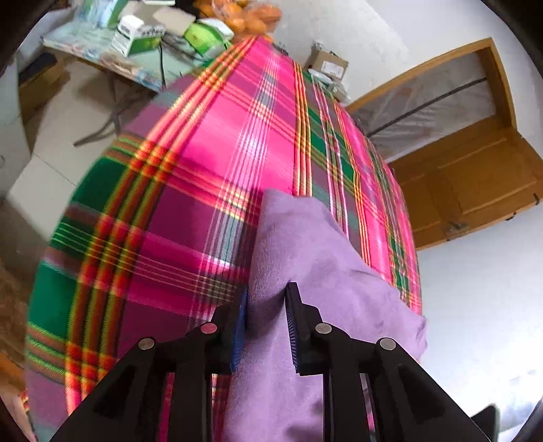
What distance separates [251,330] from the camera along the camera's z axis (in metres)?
0.11

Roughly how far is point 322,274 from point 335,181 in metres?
0.17

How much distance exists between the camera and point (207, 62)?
0.18 metres

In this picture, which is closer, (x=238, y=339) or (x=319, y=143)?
(x=238, y=339)

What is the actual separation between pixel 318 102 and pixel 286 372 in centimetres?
46.6

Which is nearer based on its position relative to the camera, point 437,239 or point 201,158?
point 201,158

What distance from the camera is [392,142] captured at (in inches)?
63.19

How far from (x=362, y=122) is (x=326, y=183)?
171.7cm

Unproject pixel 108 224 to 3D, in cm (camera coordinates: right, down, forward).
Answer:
(-9.2, -0.5, 9.3)

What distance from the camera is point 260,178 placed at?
0.18 m

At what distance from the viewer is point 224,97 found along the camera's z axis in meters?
0.19

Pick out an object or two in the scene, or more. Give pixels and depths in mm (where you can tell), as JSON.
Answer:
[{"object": "purple fleece garment", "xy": [305, 244], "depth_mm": 155}, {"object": "wooden door", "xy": [475, 184]}, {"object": "cardboard box", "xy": [327, 62], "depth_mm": 879}]

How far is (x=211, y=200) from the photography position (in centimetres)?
14.5

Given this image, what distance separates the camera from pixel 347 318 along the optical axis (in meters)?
0.17

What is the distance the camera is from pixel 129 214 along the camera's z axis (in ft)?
0.34

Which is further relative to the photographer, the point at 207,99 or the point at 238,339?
the point at 207,99

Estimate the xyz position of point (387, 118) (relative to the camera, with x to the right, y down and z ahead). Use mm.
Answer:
(1020, -1002, 1415)

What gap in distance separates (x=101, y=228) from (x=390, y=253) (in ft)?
1.47
